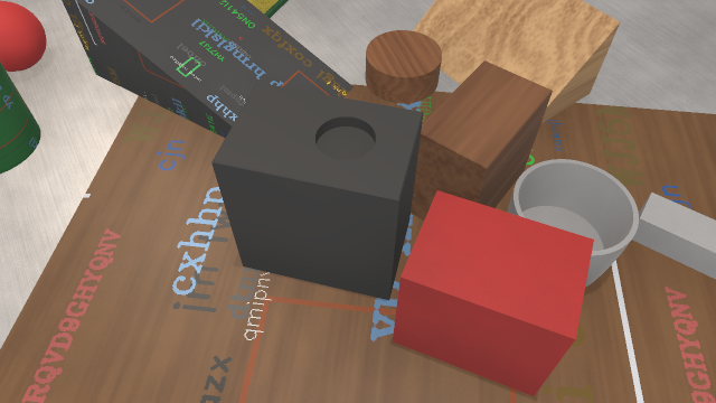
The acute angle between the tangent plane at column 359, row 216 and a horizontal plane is 90 degrees.
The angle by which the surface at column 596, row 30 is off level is 41 degrees.
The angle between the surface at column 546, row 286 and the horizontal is 0 degrees.
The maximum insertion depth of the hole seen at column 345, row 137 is 0.006m.
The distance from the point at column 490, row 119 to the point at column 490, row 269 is 0.078m.
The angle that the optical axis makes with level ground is 52 degrees.
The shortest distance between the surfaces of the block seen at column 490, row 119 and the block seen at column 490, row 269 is 0.018m.
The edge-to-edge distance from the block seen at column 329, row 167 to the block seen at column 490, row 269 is 0.008m.
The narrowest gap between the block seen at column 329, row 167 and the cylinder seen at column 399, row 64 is 0.086m.
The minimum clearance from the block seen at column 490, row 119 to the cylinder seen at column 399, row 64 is 0.043m.
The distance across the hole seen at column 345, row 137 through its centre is 0.024m.
